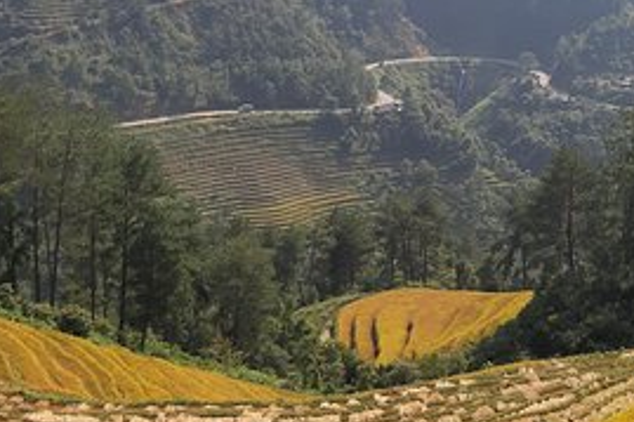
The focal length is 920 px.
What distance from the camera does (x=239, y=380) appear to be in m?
47.6

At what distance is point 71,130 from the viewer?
5529 cm

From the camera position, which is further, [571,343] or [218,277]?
[218,277]

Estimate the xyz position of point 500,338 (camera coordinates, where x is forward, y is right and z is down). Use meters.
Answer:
(52.02, 10.44, 7.13)

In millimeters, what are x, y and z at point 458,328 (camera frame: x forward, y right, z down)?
(64691, 9982, 8150)

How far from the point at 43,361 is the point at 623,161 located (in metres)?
39.3

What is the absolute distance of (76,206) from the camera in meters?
57.0

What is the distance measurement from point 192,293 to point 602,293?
86.2 feet

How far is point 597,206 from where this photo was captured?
65.4 meters

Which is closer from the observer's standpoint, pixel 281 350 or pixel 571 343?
pixel 571 343

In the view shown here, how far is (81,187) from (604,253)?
113 ft

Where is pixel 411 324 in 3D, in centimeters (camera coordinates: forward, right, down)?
(6793, 701, 814)

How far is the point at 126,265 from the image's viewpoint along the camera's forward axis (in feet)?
178

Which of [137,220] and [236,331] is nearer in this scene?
[137,220]

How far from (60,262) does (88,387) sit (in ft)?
110

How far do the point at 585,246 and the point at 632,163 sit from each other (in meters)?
16.0

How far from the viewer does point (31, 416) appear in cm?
2843

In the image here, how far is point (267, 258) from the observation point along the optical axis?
71.1m

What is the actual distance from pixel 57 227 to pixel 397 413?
34.3m

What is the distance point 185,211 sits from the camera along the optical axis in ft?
201

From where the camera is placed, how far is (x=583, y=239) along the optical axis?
6717 cm
